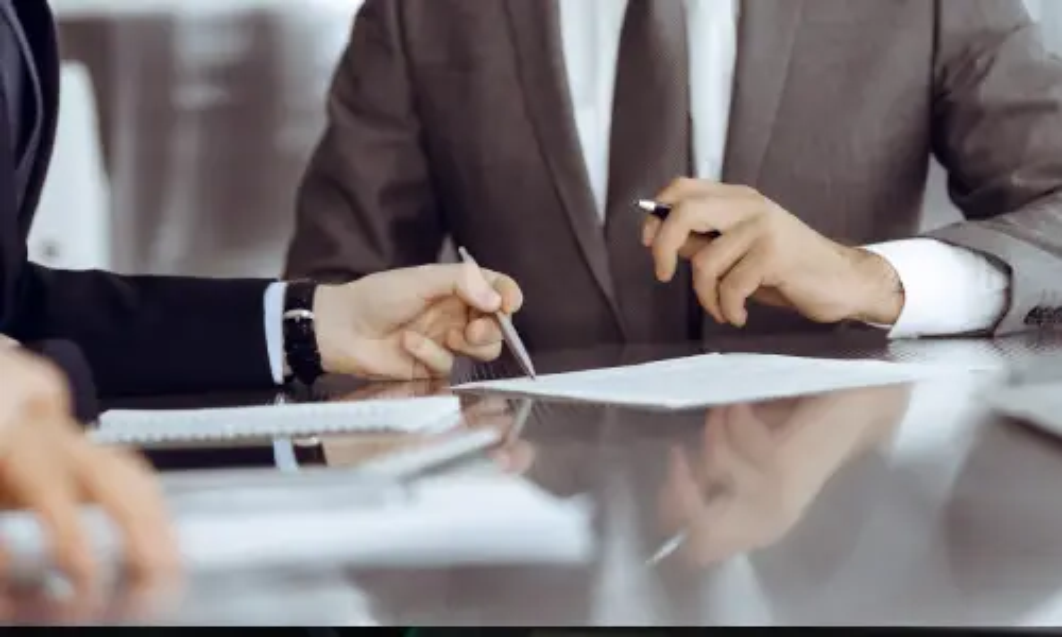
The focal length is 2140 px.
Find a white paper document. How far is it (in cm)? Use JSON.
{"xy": [714, 381], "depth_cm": 125.5}
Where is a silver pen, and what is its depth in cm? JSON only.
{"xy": [506, 328], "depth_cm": 136.1}
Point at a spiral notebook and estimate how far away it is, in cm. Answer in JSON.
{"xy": [277, 421], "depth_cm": 114.9}
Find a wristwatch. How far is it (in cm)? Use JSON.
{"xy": [300, 332], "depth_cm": 139.8}
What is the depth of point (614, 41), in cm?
180.2
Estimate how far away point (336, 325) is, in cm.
140.7
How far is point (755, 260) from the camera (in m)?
1.456
